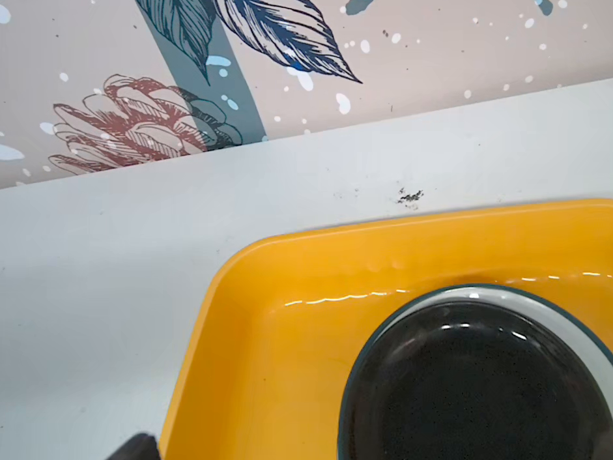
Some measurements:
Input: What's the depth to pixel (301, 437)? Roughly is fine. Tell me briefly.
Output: Estimated at 34 centimeters.
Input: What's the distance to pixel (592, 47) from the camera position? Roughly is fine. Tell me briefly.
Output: Looks like 48 centimeters.
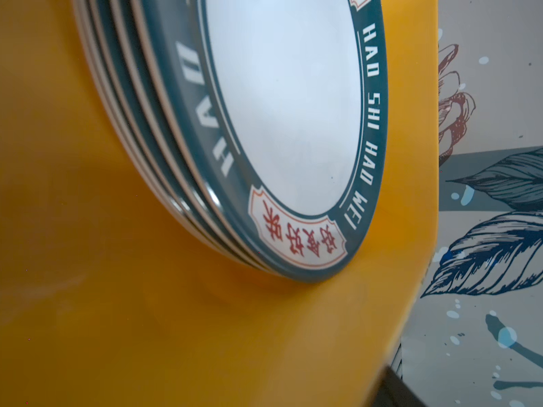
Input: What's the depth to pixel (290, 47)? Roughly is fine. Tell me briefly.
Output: Estimated at 11 centimeters.
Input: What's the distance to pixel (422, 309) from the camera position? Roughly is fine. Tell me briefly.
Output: Looks like 42 centimeters.
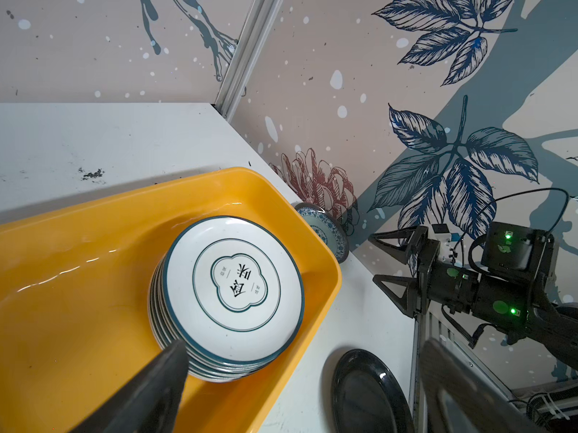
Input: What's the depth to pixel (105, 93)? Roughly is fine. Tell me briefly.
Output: Estimated at 45 centimeters.
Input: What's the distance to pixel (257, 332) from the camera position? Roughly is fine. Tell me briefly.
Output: Looks like 28 centimeters.
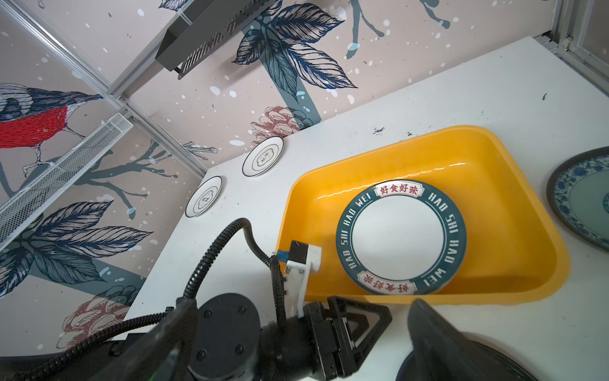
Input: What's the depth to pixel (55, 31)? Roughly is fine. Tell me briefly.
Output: Estimated at 65 centimeters.
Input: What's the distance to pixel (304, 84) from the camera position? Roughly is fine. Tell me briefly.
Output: Looks like 66 centimeters.
